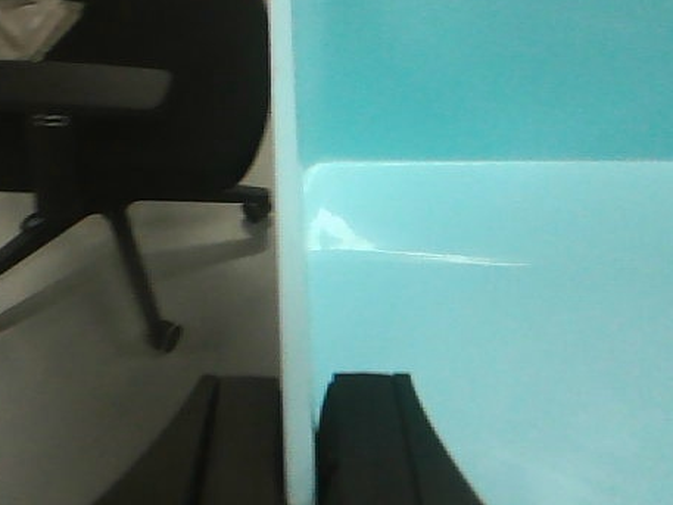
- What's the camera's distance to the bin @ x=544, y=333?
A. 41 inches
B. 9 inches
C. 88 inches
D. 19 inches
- B.
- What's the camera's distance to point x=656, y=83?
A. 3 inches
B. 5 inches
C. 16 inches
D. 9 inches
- D.
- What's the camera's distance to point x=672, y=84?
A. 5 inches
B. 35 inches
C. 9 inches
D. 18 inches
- C.
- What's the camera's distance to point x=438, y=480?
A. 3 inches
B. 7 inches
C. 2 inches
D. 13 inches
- A.
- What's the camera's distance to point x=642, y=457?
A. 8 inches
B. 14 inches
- A.
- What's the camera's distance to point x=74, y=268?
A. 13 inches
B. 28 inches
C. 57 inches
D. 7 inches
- C.
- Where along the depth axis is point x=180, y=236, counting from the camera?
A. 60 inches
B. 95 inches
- A.
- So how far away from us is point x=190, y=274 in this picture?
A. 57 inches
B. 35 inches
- A.
